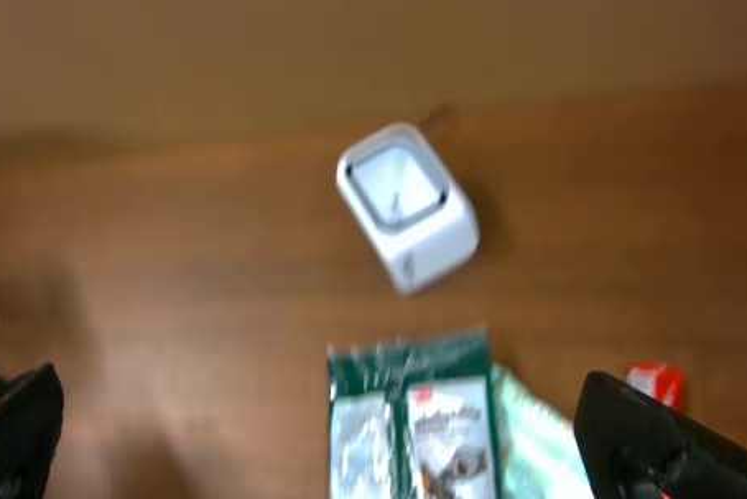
**Question:** What move do the gripper fingers need, in their own frame, to reach the packet at (x=413, y=417)? Round it.
**Answer:** right 3 inches, down 10 inches, forward 9 inches

